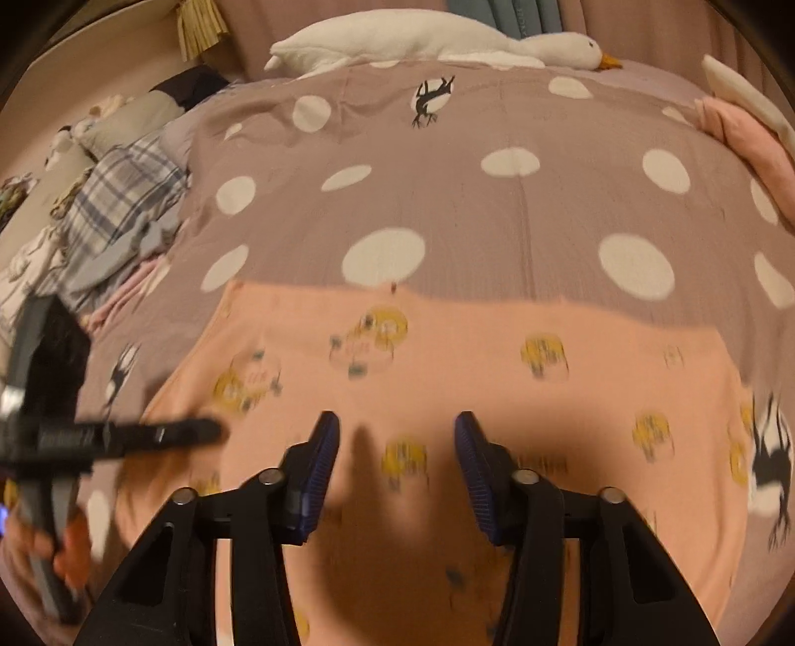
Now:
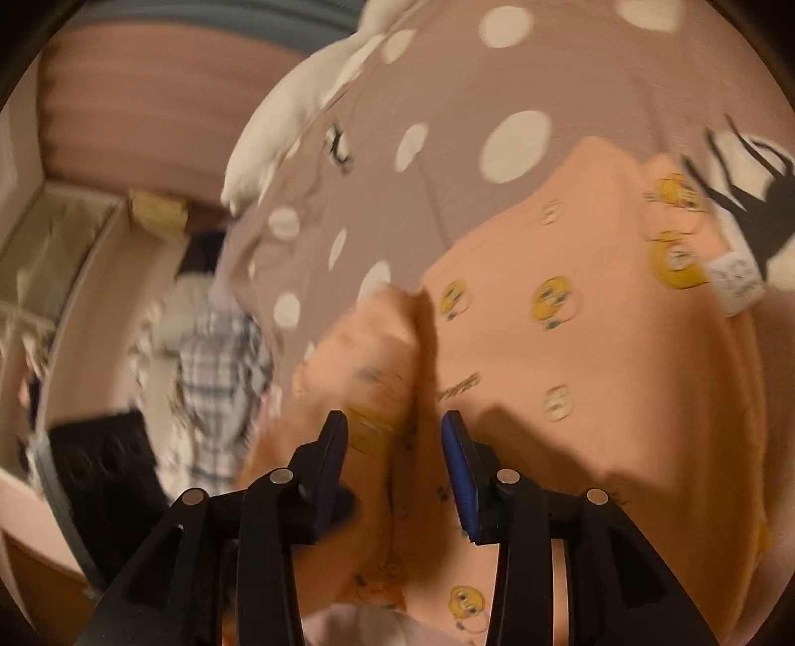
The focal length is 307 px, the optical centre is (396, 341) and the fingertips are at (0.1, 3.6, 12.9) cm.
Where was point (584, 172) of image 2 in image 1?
[705, 352]
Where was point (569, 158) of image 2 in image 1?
[697, 331]
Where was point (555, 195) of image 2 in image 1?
[677, 346]
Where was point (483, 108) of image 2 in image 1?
[614, 206]
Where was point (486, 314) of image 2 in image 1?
[586, 401]
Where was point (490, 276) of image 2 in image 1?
[597, 364]
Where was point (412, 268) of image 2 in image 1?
[462, 266]
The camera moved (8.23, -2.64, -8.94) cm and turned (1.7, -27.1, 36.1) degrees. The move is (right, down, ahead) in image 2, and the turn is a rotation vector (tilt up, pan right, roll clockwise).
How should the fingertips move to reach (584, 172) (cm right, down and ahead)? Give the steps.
Same point in image 1: (705, 352)
Lens distortion: too large to triangulate
Estimated depth ≈ 11.1 cm
Right of the camera ≈ 9.1 cm
Down from the camera ≈ -8.2 cm
From the fingertips = (right, down, depth) − fingertips = (9.1, -8.2, 11.1) − (0.1, 3.6, 12.9) = (9.0, -11.8, -1.8) cm
Between the fingers? no
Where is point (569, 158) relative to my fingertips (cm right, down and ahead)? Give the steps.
Same point in image 1: (697, 331)
Lens distortion: too large to triangulate
Estimated depth ≈ 12.0 cm
Right of the camera ≈ 9.0 cm
Down from the camera ≈ -9.5 cm
From the fingertips = (right, down, depth) − fingertips = (9.0, -9.5, 12.0) − (0.1, 3.6, 12.9) = (8.9, -13.1, -0.9) cm
Between the fingers? no
